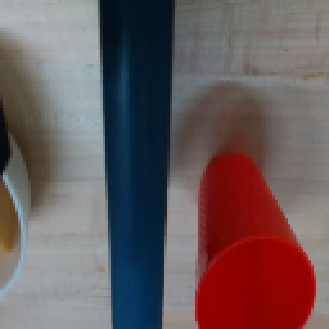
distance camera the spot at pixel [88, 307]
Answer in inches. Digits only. 11.7
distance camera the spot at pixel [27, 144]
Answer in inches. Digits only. 9.2
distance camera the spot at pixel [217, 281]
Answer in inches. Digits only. 8.2
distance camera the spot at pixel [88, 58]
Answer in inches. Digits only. 8.3
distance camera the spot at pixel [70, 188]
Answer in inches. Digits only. 9.8
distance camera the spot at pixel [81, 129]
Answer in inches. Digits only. 9.1
